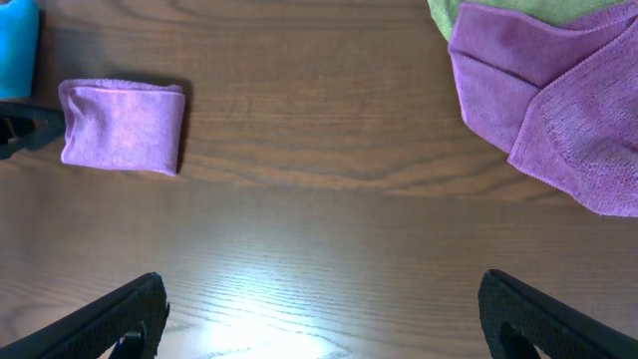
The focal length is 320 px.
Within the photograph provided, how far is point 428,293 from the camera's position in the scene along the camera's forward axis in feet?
1.137

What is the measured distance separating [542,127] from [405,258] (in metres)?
0.189

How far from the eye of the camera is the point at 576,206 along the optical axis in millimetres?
324

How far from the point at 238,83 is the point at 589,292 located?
44.5 centimetres

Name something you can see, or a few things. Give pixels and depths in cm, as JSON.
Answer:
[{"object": "folded cloth", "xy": [123, 126], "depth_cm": 39.6}]

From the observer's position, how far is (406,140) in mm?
362

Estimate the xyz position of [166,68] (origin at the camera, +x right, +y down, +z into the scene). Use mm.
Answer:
(-199, -146, 429)

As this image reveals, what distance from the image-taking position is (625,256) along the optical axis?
313 millimetres

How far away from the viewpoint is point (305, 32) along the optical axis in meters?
0.394

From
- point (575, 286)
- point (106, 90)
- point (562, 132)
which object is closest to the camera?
point (562, 132)

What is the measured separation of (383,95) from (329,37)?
9.7cm

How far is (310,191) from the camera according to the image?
0.379m

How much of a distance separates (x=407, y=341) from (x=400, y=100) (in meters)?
0.266

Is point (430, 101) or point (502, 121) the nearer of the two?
point (502, 121)

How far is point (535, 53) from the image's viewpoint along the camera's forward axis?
31.3 centimetres

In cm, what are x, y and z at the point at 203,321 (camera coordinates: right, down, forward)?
(-13.8, 17.7, 39.5)

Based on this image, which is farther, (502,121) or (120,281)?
(120,281)

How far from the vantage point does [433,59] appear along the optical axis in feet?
1.186
